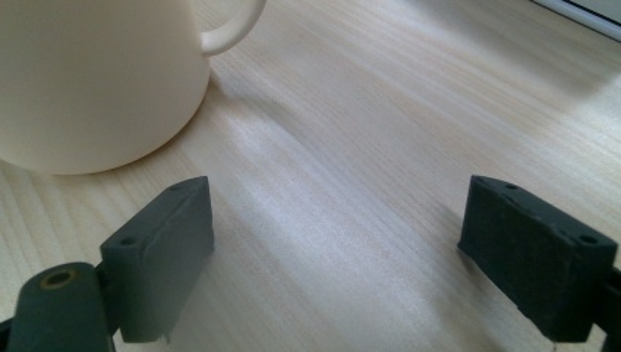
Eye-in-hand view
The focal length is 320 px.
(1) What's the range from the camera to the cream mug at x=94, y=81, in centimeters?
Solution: Looks like 8.8 centimeters.
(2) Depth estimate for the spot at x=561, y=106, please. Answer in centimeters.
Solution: The spot at x=561, y=106 sits about 13.0 centimeters away.
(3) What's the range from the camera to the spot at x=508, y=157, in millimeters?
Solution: I'd say 119 millimeters.
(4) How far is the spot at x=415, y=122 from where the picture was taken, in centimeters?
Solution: Looks like 12.7 centimeters.
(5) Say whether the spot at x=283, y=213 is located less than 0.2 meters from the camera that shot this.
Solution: yep
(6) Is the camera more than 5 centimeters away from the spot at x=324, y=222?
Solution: yep
